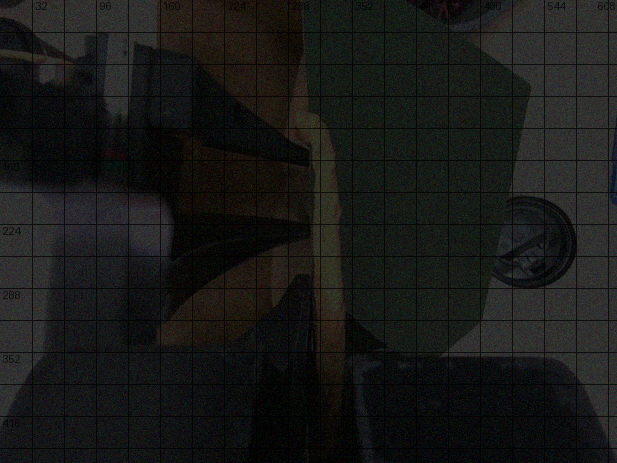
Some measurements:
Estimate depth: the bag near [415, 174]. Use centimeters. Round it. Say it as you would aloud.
nineteen centimetres
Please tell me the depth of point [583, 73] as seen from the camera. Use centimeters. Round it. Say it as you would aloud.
thirty-nine centimetres
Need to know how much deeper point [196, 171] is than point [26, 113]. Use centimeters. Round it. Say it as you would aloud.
fifteen centimetres
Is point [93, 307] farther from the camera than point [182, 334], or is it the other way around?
point [182, 334]
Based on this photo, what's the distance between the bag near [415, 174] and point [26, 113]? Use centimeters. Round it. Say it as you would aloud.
seventeen centimetres
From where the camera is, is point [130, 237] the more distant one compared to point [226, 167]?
no
